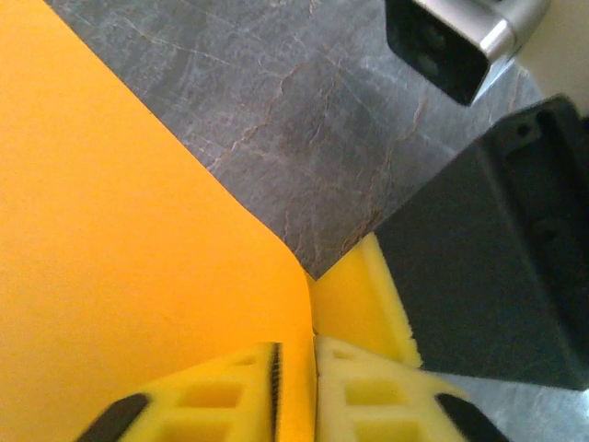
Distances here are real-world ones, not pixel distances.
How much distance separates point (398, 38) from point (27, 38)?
12.0 centimetres

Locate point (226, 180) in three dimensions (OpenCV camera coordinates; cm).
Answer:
(-2.1, -1.4, 12.2)

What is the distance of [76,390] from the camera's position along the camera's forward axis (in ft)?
0.306

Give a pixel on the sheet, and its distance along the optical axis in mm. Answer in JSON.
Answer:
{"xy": [121, 231], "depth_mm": 105}

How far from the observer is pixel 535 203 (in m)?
0.087

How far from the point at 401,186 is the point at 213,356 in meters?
0.097

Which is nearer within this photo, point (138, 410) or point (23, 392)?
point (138, 410)

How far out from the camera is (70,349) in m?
0.094

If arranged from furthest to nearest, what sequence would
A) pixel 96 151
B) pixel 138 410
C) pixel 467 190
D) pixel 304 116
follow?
pixel 304 116
pixel 96 151
pixel 467 190
pixel 138 410

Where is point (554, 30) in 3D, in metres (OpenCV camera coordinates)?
(0.075, -0.054, 0.102)

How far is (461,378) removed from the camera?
0.141 m

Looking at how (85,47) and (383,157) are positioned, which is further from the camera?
(383,157)

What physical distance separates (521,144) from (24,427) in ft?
0.458

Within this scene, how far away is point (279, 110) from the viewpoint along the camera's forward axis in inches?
5.30

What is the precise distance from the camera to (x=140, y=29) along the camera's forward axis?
0.397ft

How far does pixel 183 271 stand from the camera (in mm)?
109

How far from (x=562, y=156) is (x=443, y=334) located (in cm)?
5.1

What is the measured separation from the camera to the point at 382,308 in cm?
8.9
